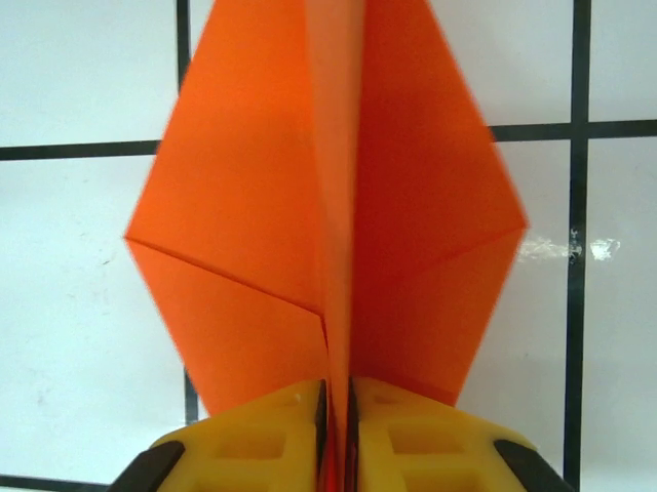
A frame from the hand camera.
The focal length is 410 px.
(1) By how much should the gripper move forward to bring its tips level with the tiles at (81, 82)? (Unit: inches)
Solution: approx. 2.2 in
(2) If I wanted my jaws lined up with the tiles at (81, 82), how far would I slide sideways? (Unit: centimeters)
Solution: left: 7.3 cm
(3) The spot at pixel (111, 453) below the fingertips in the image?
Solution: yes
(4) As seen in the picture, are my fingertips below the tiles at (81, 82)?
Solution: yes
